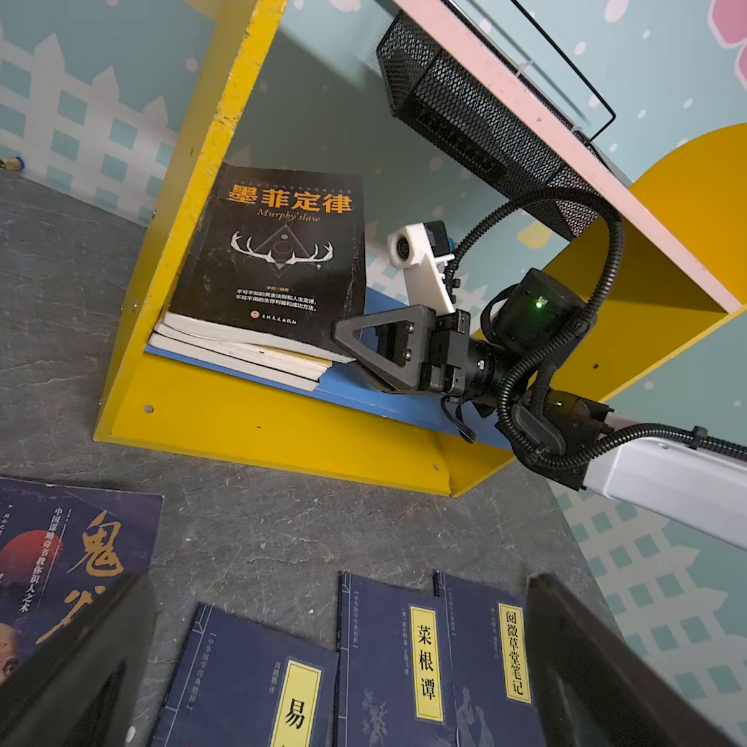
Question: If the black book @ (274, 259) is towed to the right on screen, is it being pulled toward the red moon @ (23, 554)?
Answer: no

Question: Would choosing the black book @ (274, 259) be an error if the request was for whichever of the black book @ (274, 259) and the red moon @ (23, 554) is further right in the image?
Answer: no

